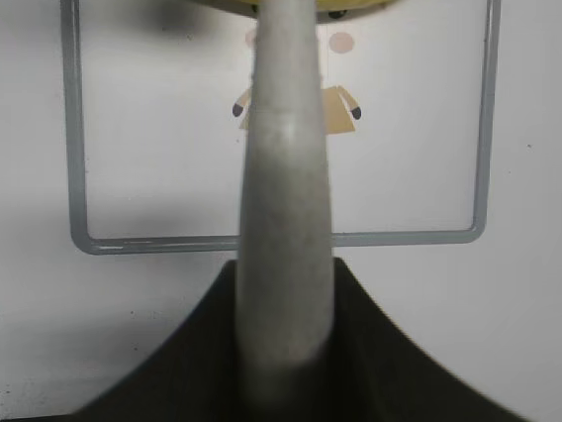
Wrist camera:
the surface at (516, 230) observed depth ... 11 inches
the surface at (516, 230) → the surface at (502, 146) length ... 2 inches
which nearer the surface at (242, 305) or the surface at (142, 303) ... The surface at (242, 305)
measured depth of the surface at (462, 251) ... 11 inches
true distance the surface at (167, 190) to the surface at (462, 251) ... 7 inches
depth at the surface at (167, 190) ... 10 inches
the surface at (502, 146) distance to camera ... 11 inches
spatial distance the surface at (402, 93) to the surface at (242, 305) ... 8 inches
